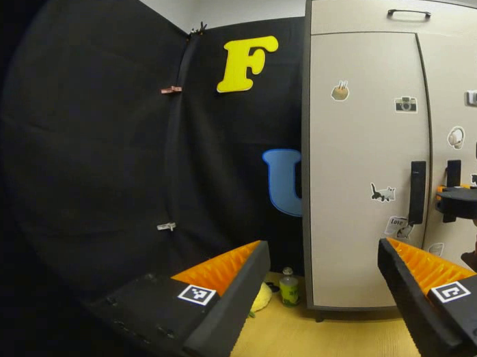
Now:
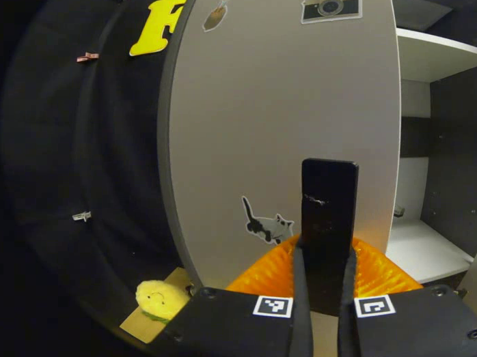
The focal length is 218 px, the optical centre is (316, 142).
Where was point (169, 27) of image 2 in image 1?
[251, 69]
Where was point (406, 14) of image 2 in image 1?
hidden
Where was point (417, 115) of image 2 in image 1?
hidden
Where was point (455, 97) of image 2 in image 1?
hidden
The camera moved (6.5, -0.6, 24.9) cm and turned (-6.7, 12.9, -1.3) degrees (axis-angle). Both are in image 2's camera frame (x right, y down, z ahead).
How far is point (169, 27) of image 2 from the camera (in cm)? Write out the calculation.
Same point in image 1: (251, 69)
Lens distortion: too large to triangulate
Depth ≈ 52.3 cm
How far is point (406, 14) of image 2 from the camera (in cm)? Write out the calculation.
Same point in image 1: hidden, so can't triangulate
Depth ≈ 41.2 cm
